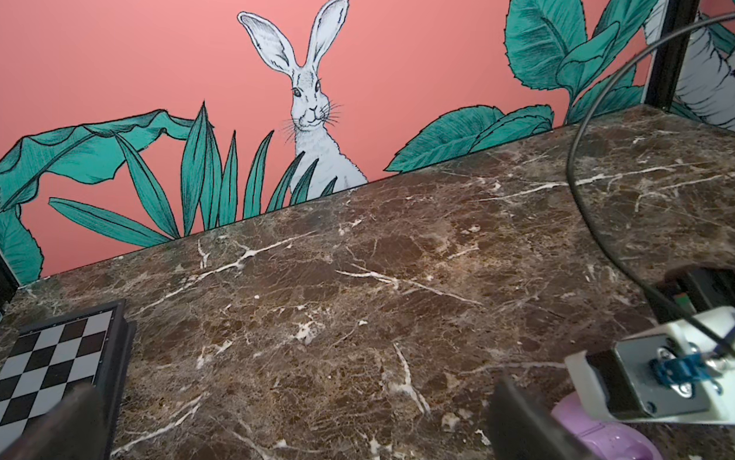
In the depth comparison of the point at column 421, row 128 and the point at column 575, row 222, the closer one is the point at column 575, row 222.
Of the point at column 353, row 306 and the point at column 575, row 103, the camera is farther from the point at column 575, row 103.
The range from the camera to the point at column 14, row 351 is 39.1 centimeters.
The z-distance from the camera to the point at column 20, row 167 is 48.0 centimeters.
